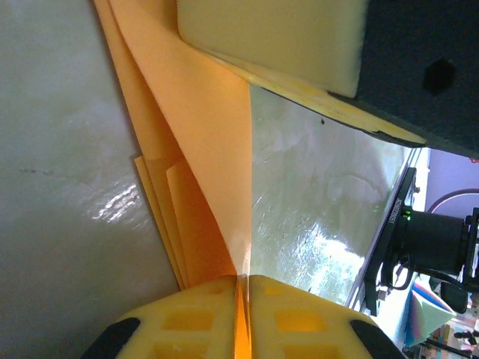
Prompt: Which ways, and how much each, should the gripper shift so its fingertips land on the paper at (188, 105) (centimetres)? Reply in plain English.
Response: About 1.3 centimetres to the left, 5.3 centimetres up and 0.2 centimetres forward.

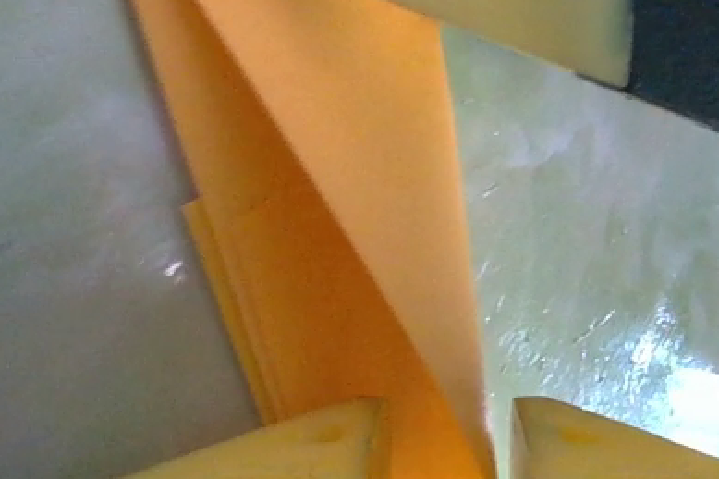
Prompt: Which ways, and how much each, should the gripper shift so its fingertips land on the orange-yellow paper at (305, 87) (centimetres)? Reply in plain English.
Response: About 1.8 centimetres to the left, 3.7 centimetres up and 1.3 centimetres forward.

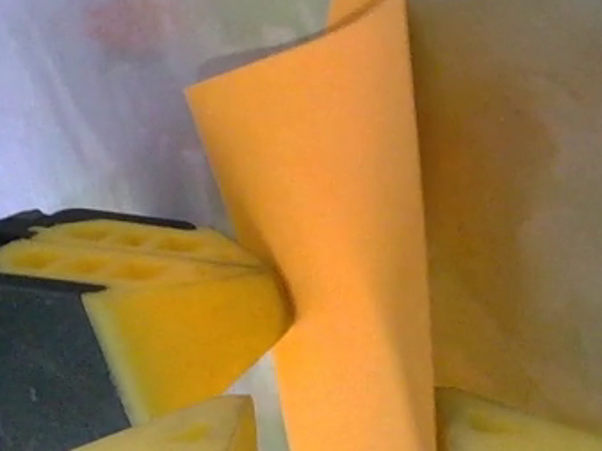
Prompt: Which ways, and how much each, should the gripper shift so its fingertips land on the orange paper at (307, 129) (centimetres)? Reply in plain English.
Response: About 0.5 centimetres to the left, 2.5 centimetres up and 4.2 centimetres forward.

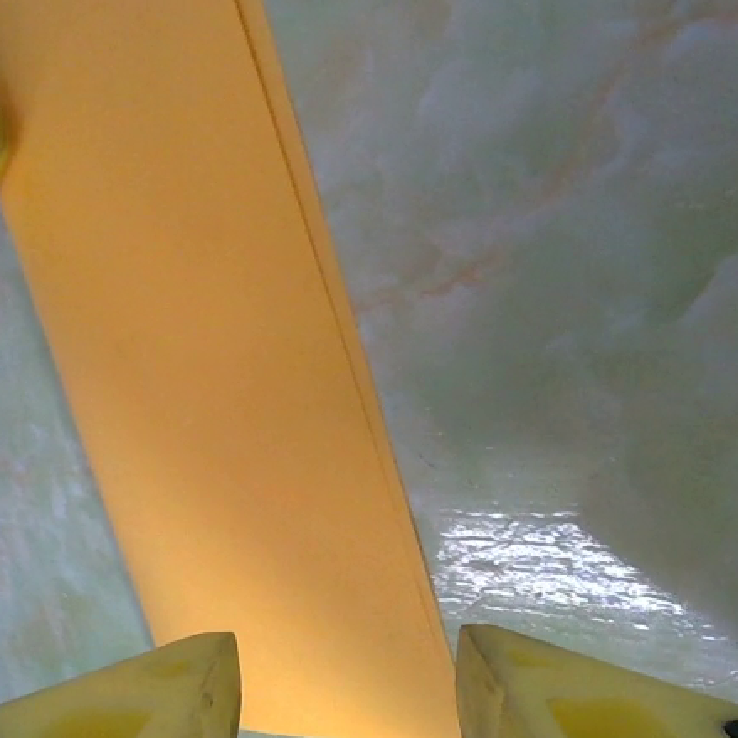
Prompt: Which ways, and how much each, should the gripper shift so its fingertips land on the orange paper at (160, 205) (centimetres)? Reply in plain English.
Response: About 4.1 centimetres to the left, 5.1 centimetres up and 8.4 centimetres forward.

